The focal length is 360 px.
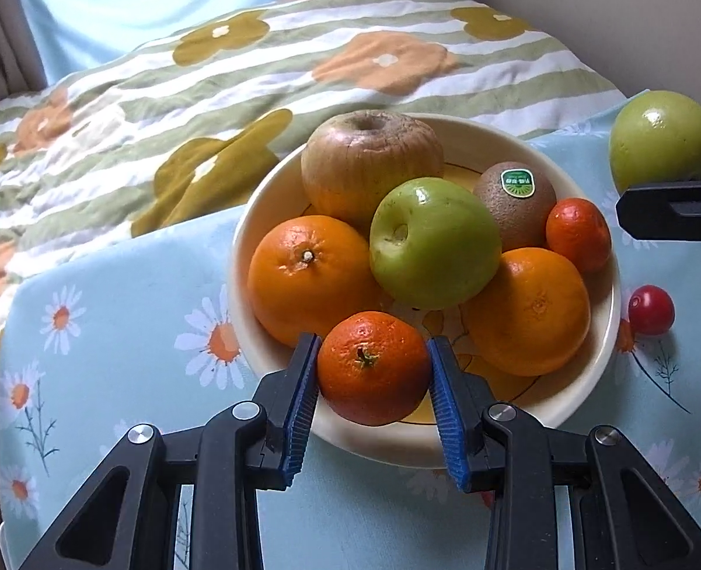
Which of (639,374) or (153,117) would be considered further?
(153,117)

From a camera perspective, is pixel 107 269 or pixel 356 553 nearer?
pixel 356 553

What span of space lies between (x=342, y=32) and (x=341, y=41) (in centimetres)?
4.6

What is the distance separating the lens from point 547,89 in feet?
1.70

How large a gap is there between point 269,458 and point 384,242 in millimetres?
92

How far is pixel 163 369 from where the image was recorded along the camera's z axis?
18.3 cm

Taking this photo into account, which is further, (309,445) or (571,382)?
(309,445)

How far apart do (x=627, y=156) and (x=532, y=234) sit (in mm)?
75

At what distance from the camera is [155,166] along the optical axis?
53.6 centimetres

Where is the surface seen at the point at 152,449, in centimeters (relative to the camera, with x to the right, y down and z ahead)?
(-4.4, 3.7, 6.5)

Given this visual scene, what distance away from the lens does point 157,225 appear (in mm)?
474

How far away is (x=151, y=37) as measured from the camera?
3.102ft

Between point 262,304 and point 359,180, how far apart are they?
0.07 m

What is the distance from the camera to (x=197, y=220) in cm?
23.4

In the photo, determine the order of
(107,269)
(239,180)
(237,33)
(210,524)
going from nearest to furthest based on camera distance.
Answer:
1. (210,524)
2. (107,269)
3. (239,180)
4. (237,33)

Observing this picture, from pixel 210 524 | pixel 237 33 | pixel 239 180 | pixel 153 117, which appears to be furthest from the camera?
pixel 237 33

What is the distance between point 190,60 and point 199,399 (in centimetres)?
83.4

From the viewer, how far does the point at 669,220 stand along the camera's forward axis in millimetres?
78

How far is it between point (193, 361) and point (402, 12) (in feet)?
3.12

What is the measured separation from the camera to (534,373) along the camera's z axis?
138mm

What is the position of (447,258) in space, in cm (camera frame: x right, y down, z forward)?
(3.4, -0.9, 12.4)

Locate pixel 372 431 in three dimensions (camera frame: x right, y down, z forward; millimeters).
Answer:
(8, 59, 136)

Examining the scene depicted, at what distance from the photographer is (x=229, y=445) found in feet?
0.22
